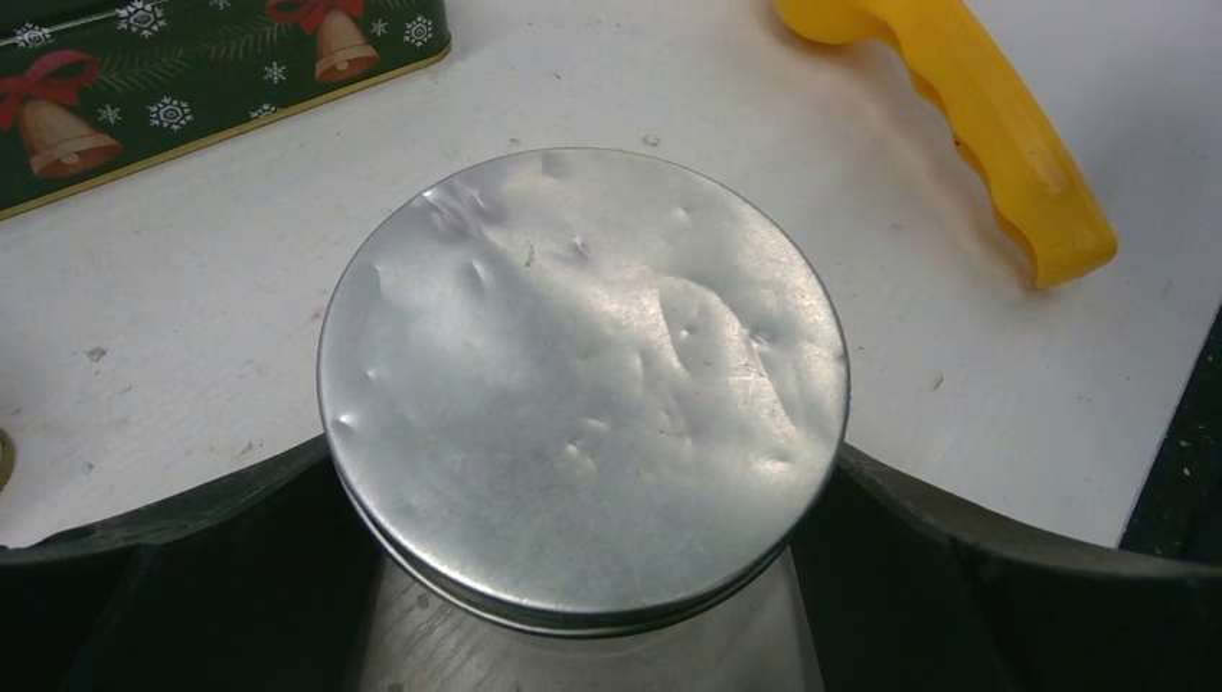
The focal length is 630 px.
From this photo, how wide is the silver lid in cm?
About 7.9 cm.
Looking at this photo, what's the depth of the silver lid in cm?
It's about 9.5 cm away.
